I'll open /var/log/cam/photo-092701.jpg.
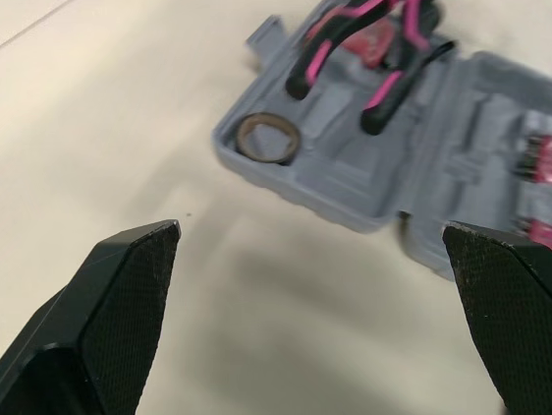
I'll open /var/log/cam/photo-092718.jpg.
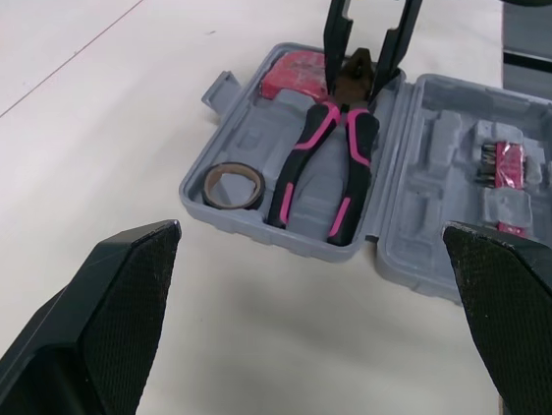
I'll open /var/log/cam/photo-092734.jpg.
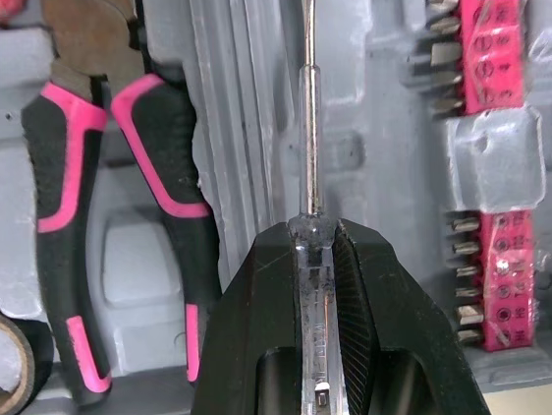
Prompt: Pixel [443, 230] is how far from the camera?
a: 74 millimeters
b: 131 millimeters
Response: b

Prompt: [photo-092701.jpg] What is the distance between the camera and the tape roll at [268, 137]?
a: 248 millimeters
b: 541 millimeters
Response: a

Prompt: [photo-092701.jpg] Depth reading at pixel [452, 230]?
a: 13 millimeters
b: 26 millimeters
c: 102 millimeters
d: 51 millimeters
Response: c

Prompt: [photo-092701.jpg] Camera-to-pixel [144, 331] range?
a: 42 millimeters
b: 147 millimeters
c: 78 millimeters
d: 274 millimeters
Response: c

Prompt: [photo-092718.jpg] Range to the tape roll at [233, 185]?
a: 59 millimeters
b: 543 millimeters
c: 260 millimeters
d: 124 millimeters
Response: c

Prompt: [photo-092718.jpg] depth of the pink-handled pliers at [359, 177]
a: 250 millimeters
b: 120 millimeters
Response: a

